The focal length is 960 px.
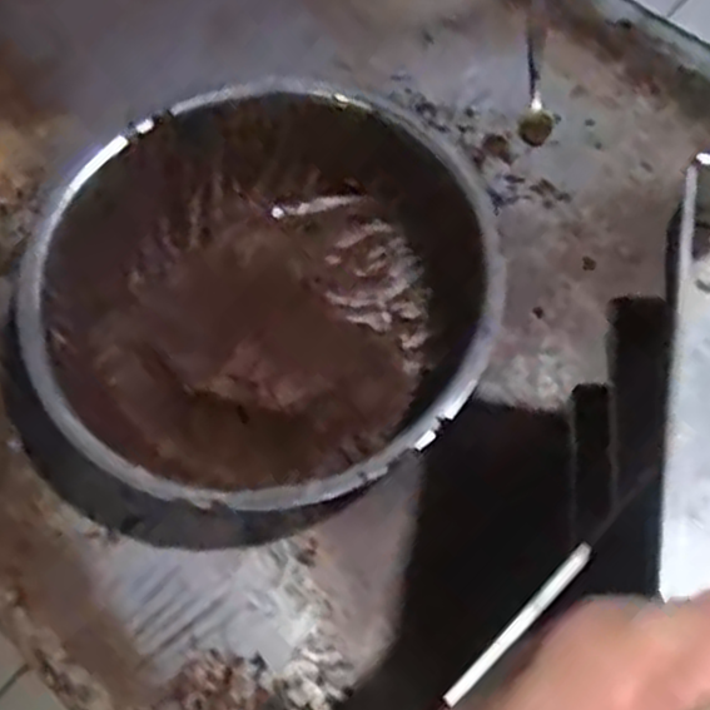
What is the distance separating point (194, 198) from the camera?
842 millimetres

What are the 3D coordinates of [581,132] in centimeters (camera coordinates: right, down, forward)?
(21.7, -21.4, 91.1)

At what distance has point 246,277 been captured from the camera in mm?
872

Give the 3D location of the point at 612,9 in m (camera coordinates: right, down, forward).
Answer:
(0.269, -0.360, 0.987)

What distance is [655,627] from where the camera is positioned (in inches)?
6.43

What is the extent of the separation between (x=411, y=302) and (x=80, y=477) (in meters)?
0.310

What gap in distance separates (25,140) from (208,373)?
0.390m

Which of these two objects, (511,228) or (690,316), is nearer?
(690,316)

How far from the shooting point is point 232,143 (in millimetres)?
818

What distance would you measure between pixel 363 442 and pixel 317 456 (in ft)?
0.123

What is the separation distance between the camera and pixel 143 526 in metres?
0.779

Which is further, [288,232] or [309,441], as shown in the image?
[288,232]

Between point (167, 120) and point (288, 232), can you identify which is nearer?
point (167, 120)

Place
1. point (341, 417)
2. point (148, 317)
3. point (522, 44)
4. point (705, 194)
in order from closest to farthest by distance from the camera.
1. point (705, 194)
2. point (341, 417)
3. point (148, 317)
4. point (522, 44)

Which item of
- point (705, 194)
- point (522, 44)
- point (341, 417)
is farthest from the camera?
point (522, 44)

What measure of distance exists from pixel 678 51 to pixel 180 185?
0.527 meters

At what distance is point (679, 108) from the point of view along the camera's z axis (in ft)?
3.022

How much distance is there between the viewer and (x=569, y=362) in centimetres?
80.2

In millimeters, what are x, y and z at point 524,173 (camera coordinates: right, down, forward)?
(158, -170, 891)

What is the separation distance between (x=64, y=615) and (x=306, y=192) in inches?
16.15

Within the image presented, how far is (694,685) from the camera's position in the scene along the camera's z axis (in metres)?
0.157

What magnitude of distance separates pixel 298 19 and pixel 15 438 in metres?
0.525

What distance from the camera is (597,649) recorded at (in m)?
0.166
